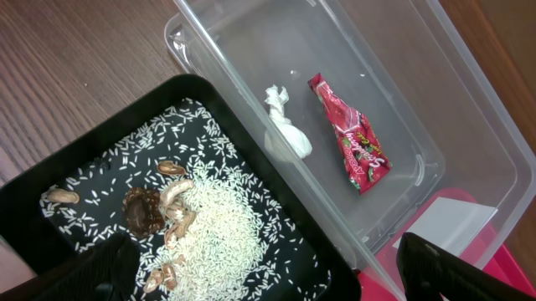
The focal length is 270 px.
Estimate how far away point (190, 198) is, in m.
0.257
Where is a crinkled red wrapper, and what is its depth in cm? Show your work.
Location: (350, 138)
Edges: (320, 74), (375, 182)
Span in pixels = sqrt((375 - 320)^2 + (182 - 74)^2) = 121 px
Physical span ≈ 13.0 cm
Depth = focal length * physical span / span in pixels = 270 * 13.0 / 121 = 29.0 cm
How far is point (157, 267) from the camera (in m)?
0.244
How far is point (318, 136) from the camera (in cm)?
29.7
